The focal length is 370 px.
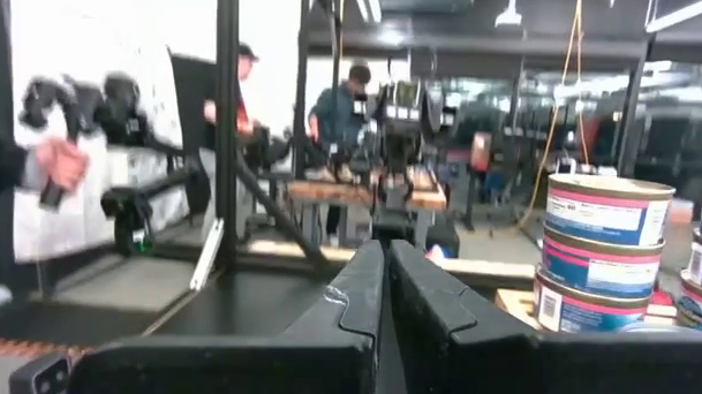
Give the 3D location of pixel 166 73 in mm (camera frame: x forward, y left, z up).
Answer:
(3617, 1776, 1194)

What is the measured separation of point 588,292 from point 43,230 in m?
3.249

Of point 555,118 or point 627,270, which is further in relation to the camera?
point 555,118

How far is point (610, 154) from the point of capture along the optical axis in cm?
382.6

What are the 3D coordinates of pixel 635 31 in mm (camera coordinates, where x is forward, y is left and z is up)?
(3562, -2778, 1613)

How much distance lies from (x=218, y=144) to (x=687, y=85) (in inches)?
180.49

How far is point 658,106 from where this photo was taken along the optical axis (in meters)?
3.634

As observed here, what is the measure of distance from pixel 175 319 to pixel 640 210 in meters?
0.637

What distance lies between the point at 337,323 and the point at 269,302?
665 millimetres

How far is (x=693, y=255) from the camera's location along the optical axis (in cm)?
30.8

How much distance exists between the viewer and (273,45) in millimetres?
3387

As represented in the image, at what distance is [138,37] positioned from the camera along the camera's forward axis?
11.061ft

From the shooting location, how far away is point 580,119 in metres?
3.829

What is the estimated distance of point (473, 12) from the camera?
3698 millimetres

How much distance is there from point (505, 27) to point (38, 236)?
431.9cm

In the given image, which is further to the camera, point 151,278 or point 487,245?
point 487,245

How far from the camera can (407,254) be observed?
0.306 ft

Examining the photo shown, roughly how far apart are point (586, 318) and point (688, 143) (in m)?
4.619

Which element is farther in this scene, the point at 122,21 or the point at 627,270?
the point at 122,21

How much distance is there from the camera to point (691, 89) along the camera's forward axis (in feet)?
11.590

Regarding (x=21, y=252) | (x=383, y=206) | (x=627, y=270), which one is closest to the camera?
(x=627, y=270)

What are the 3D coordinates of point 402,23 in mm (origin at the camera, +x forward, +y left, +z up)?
(3819, -533, 1779)

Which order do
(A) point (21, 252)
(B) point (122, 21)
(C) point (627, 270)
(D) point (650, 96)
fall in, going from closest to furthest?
(C) point (627, 270) < (A) point (21, 252) < (B) point (122, 21) < (D) point (650, 96)
